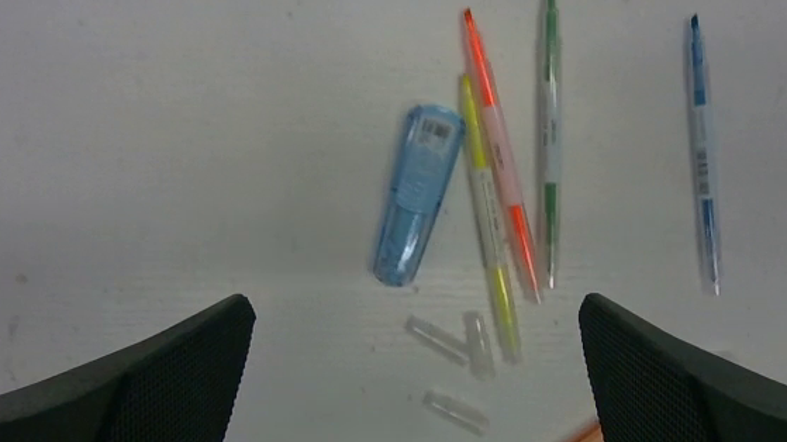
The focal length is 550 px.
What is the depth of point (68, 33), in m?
0.229
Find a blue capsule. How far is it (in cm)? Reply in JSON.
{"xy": [416, 193], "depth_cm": 24.9}
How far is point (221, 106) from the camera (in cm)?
24.3
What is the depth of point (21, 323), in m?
0.241
